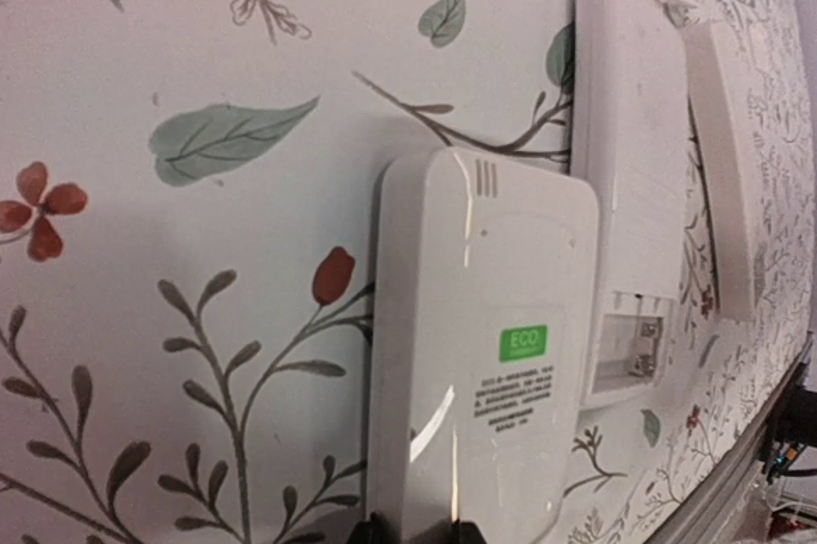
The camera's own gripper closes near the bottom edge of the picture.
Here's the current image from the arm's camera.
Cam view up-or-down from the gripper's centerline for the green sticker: up
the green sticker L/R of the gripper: right
